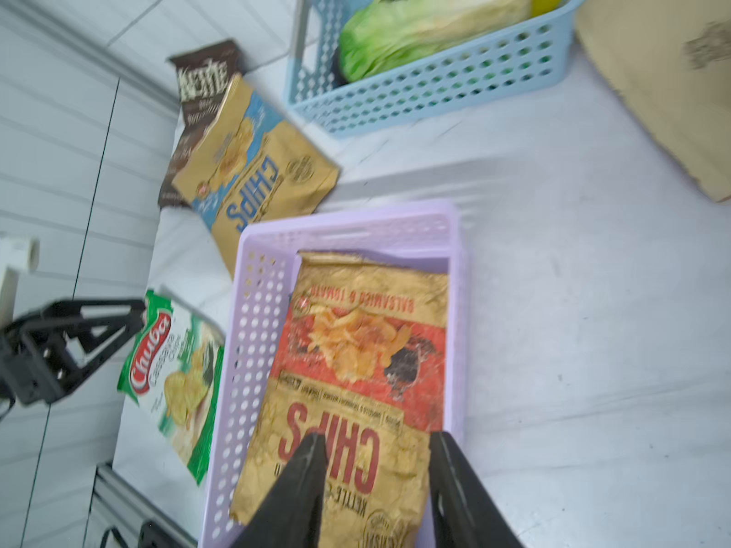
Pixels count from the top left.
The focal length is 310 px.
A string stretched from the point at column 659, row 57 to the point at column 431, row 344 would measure 292 mm.
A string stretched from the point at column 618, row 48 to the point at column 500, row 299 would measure 228 mm.
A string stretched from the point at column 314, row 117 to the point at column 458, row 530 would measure 394 mm.
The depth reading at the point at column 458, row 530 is 65 mm.
